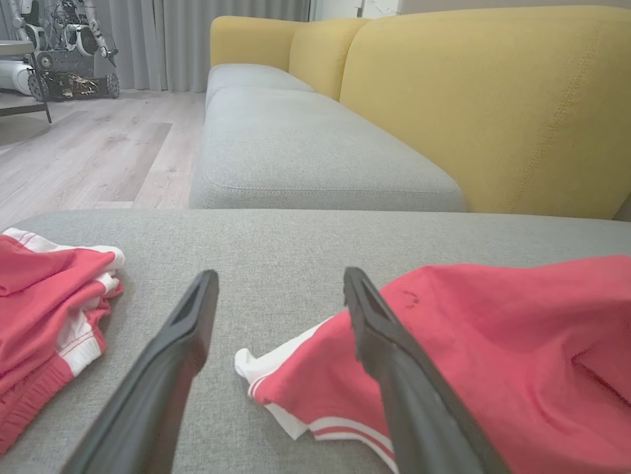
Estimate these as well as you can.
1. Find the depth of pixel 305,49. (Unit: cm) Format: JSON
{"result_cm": 206.5}
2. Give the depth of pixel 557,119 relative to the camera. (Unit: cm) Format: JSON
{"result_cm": 59.7}
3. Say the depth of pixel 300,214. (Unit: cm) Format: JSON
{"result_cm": 41.9}
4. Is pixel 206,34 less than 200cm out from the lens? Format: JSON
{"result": false}
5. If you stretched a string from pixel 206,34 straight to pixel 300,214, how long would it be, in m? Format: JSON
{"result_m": 3.433}
